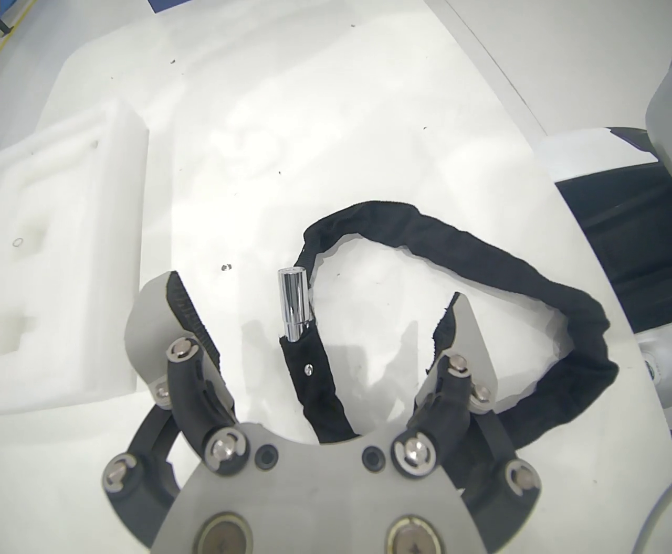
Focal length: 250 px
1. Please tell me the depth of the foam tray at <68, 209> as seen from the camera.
21.9 cm
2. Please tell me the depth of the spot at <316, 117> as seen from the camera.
25.4 cm
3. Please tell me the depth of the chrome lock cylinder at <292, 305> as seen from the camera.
16.4 cm
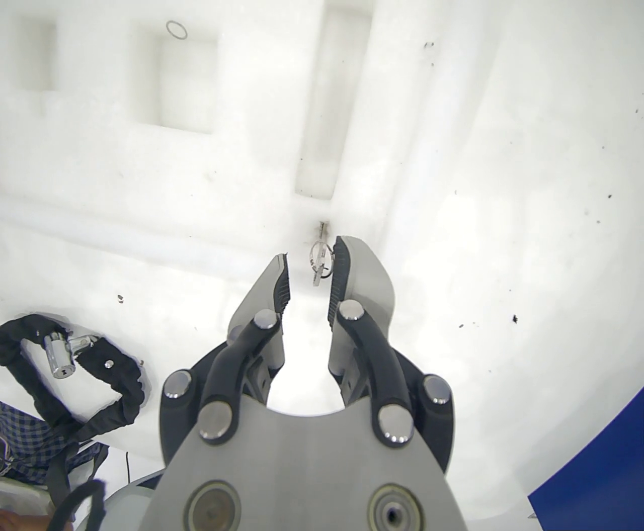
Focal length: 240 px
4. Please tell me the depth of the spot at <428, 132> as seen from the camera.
14.0 cm
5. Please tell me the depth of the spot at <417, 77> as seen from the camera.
12.9 cm
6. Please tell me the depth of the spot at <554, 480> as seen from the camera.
25.4 cm
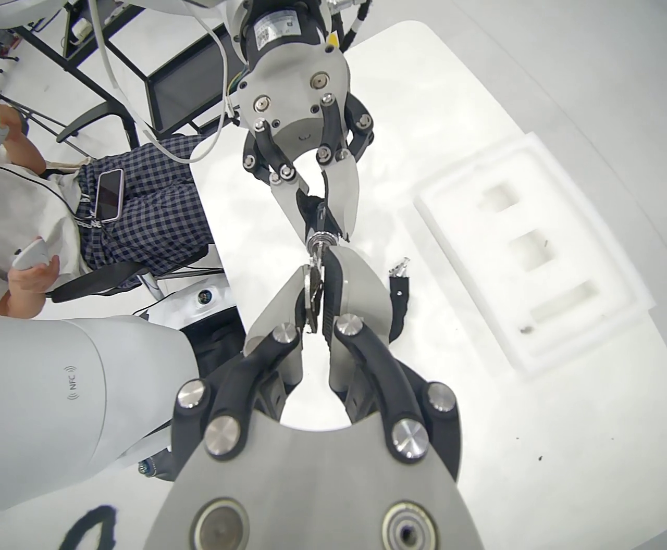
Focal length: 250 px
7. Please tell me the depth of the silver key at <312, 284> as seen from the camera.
11.4 cm
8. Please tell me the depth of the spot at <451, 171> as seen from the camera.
40.0 cm
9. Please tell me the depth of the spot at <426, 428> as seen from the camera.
6.7 cm
